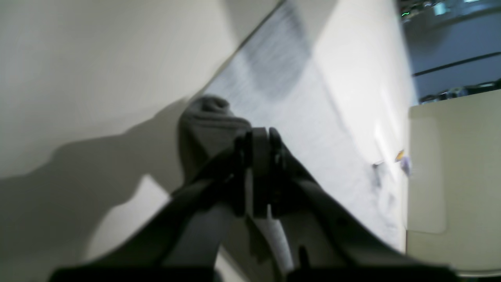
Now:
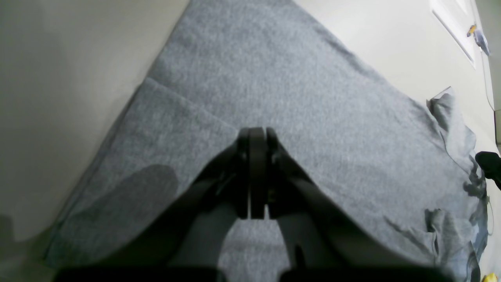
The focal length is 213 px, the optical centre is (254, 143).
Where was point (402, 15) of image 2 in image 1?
[359, 139]
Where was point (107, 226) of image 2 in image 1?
out of view
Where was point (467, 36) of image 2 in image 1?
[396, 161]
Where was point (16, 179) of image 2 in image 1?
out of view
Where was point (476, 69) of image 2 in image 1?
[399, 192]
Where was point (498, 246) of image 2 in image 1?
out of view
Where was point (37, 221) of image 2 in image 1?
out of view
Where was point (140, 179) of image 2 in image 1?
out of view
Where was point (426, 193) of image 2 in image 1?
out of view
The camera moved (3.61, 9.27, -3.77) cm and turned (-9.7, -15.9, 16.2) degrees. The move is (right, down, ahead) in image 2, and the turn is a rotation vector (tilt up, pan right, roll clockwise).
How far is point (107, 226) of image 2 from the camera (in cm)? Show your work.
In image 1: out of view, so can't triangulate
Depth by eye ~ 16.1 cm
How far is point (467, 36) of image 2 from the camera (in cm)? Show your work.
In image 1: (396, 161)
Lens distortion: too large to triangulate
Depth by eye ~ 56.3 cm
